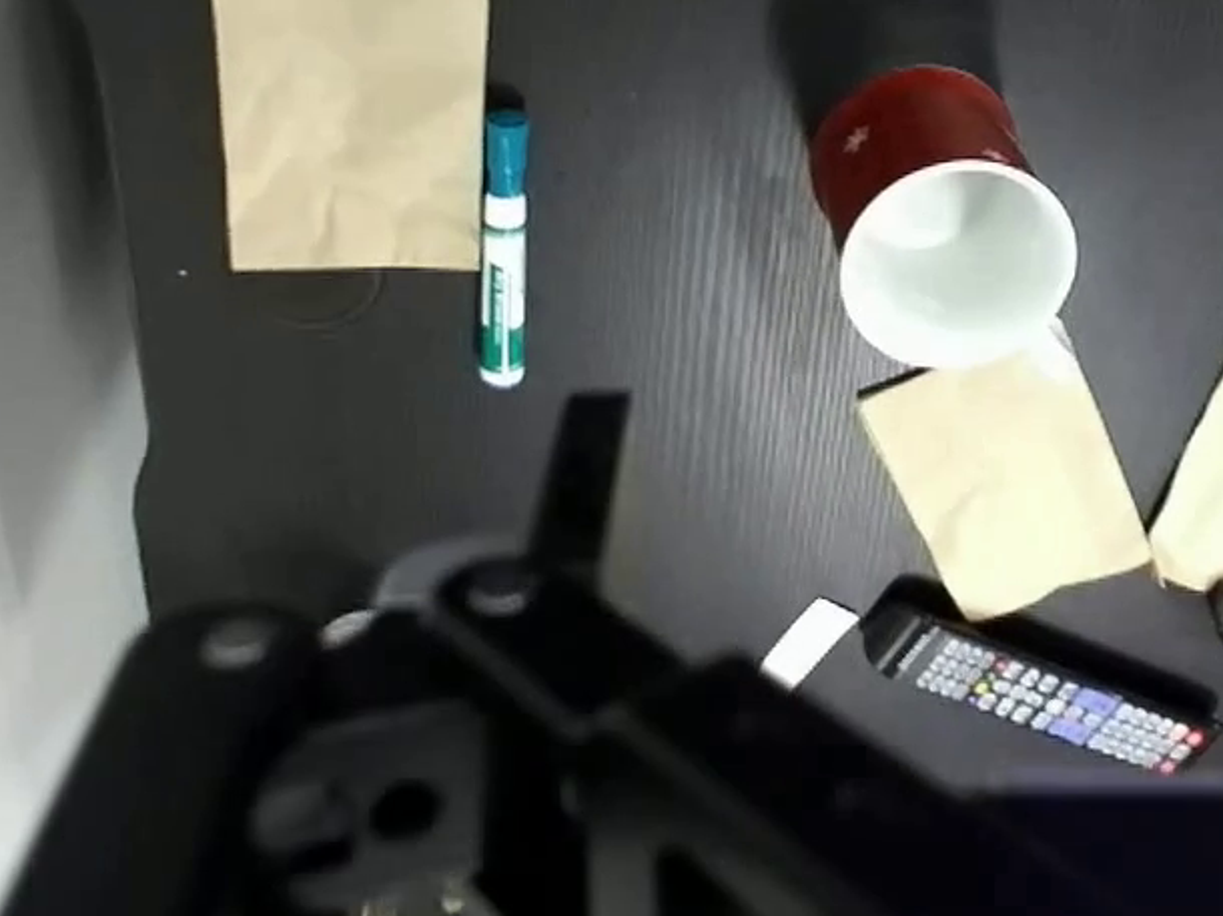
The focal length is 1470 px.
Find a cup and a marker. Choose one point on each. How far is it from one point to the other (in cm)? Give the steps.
Cup: pixel (955, 233), depth ≈ 65.8 cm
Marker: pixel (502, 197), depth ≈ 62.1 cm
Offset across the image ≈ 19.7 cm
Depth offset = 65.8 - 62.1 = 3.7 cm
Distance = √(offset across the image² + depth offset²) = √(19.7² + 3.7²) = 20.0 cm
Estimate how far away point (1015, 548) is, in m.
0.78
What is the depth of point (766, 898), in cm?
8.2
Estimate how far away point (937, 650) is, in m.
0.80
